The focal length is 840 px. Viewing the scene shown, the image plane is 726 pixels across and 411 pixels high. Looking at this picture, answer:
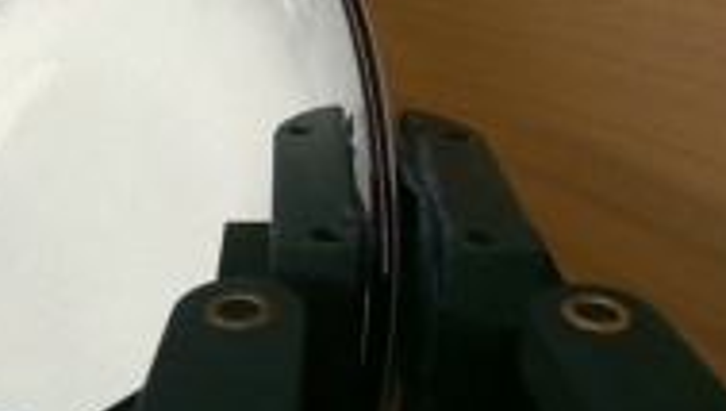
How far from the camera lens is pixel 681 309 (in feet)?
0.377

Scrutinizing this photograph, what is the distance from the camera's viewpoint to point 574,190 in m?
0.127

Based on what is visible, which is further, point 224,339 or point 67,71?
point 67,71

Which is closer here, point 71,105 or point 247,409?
point 247,409

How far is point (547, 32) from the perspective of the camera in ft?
0.448

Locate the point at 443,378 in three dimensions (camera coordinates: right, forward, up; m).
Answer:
(0.007, 0.080, -0.016)

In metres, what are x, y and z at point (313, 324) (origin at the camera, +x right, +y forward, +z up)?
(-0.005, 0.079, -0.011)

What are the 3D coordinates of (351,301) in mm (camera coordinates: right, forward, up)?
(-1, 79, -9)

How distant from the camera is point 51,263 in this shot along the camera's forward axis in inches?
6.76

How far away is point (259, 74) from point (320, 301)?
0.081m

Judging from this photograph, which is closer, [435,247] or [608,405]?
[608,405]

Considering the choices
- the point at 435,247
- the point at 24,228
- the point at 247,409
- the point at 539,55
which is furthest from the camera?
the point at 24,228

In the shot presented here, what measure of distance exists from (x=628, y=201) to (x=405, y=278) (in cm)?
4.6

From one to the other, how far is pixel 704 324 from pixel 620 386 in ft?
0.183

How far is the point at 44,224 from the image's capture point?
0.175 m

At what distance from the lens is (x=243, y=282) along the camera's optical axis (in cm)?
7.5

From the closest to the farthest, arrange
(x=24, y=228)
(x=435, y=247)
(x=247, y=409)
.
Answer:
(x=247, y=409) → (x=435, y=247) → (x=24, y=228)

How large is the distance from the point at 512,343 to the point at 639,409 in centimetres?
1.7

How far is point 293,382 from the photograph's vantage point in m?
0.063

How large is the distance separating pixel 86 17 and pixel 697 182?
129mm

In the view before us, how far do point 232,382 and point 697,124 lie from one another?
0.085m

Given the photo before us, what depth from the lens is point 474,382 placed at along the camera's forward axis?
0.261 ft

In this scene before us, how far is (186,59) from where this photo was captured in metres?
0.164
